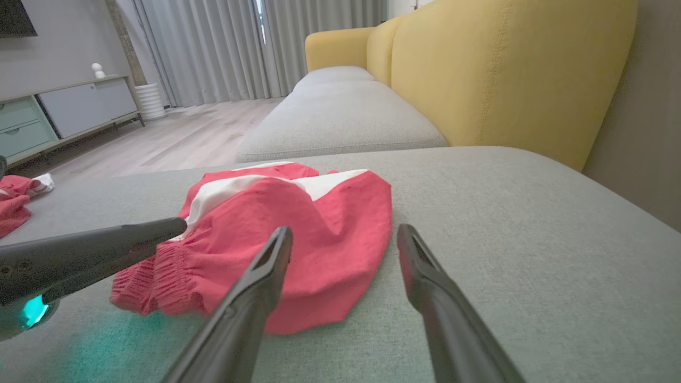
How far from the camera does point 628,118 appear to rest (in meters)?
0.521

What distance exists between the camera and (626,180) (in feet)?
1.762

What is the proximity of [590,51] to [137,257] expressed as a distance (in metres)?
0.767

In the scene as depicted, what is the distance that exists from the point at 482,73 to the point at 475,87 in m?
0.032

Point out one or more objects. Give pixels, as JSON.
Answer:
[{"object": "garment", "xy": [320, 213]}]

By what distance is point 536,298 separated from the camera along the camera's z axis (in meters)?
0.192

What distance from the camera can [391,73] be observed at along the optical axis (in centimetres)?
153.3

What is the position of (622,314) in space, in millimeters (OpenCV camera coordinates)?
(203, 73, 178)

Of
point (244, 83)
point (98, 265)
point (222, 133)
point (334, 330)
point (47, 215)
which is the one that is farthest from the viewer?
point (244, 83)

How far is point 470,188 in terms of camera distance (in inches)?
12.87

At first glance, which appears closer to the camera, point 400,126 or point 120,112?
point 400,126

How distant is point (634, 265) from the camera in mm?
212

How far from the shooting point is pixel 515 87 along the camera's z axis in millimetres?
522

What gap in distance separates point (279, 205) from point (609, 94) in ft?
2.441

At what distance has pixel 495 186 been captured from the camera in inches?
12.90

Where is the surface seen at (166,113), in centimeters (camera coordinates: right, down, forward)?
(-212.7, -121.9, 315.4)

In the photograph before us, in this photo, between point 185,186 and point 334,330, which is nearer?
point 334,330

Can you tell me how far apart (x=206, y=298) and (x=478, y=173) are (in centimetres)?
36.0
